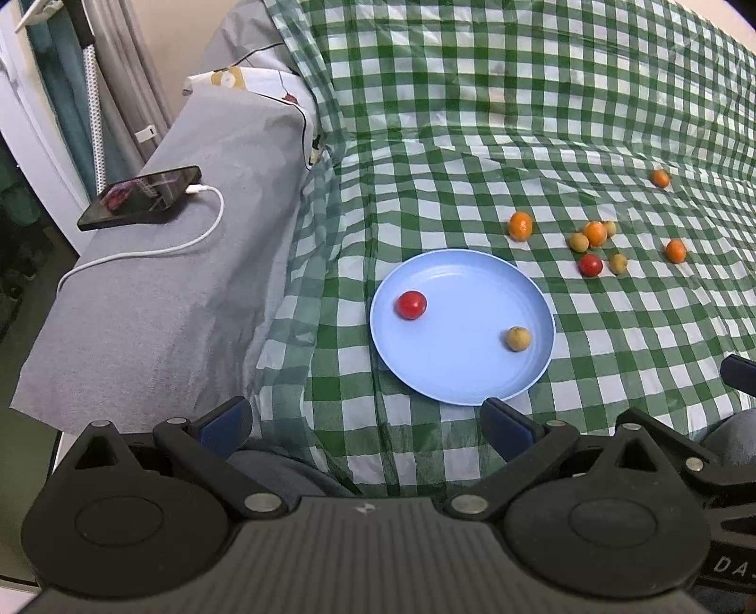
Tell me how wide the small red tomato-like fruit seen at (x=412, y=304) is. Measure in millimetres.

35 mm

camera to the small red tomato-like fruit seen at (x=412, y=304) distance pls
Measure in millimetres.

367 mm

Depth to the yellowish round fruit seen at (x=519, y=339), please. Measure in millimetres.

335 mm

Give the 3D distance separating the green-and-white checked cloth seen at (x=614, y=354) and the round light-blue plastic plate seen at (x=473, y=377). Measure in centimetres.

18 cm

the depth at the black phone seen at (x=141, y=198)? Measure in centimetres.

28 cm

